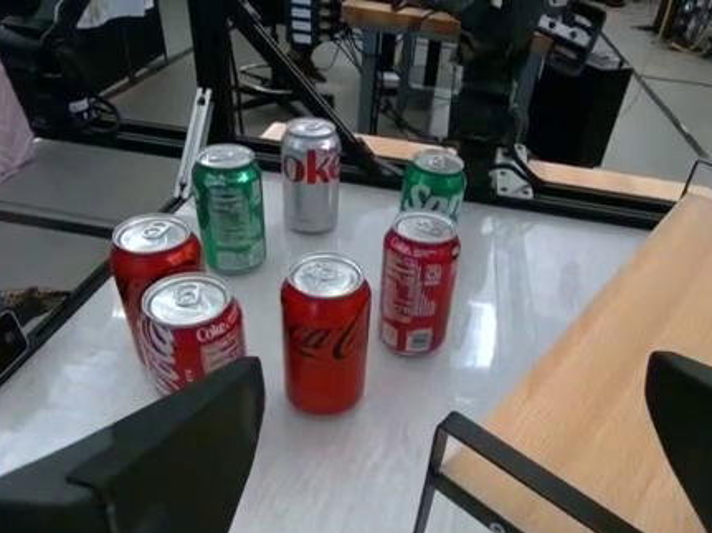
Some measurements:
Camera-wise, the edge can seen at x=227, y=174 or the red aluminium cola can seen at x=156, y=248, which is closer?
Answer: The red aluminium cola can is nearer.
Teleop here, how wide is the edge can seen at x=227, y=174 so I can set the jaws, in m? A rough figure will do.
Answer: Looks like 0.06 metres.
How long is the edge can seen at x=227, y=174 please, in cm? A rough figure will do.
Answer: I'd put the edge can seen at x=227, y=174 at 12 centimetres.
